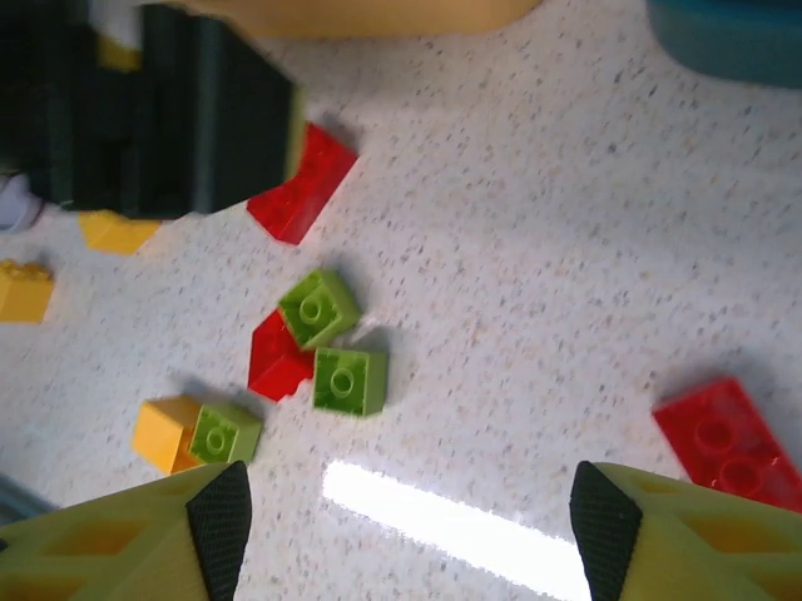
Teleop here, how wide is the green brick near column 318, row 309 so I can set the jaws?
Around 0.038 metres, I'd say.
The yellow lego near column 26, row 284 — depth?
0.378 metres from the camera.
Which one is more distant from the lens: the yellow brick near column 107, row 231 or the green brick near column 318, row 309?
The yellow brick, it's more distant.
